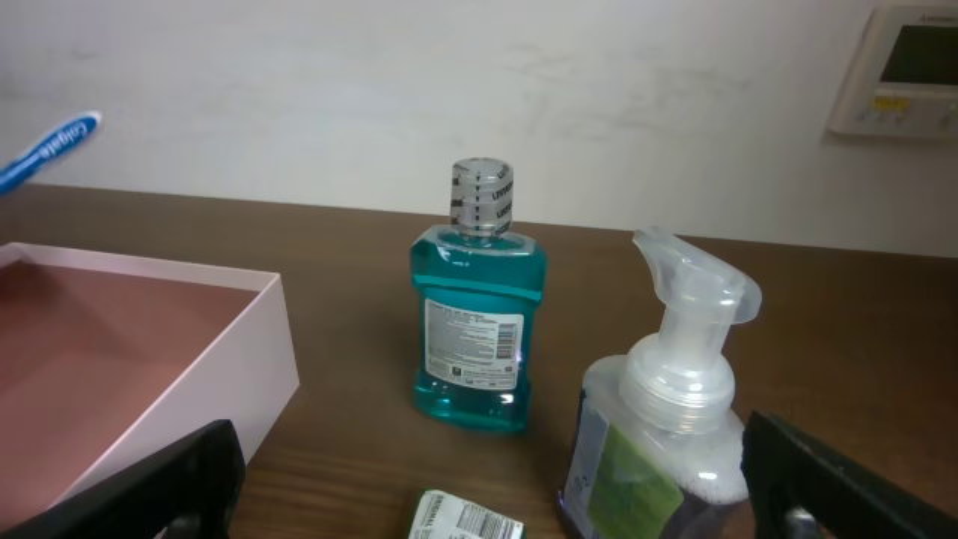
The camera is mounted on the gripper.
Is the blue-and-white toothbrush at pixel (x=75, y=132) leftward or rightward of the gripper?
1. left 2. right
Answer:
1.
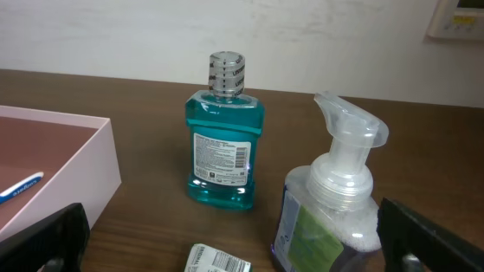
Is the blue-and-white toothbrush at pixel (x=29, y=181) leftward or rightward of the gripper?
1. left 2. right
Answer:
1.
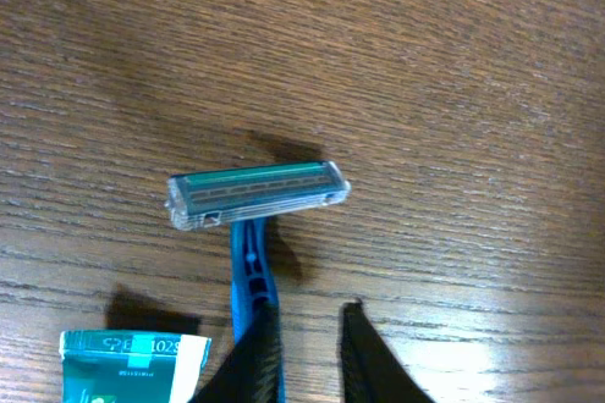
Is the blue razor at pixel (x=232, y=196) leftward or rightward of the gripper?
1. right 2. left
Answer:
2.
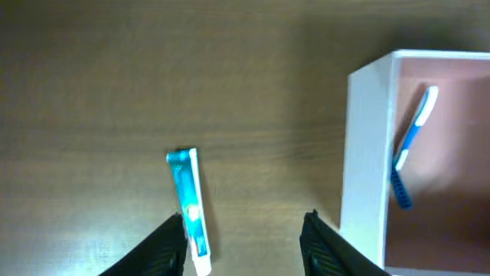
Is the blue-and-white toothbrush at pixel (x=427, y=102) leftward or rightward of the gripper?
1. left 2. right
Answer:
2.
